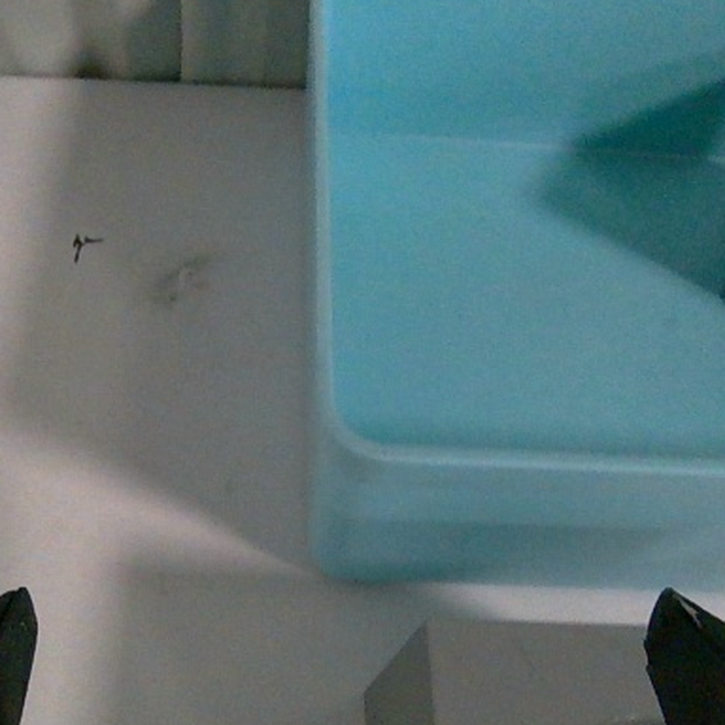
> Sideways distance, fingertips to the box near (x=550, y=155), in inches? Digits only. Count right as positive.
+5.1
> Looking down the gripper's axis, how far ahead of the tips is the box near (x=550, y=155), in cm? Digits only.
29.7
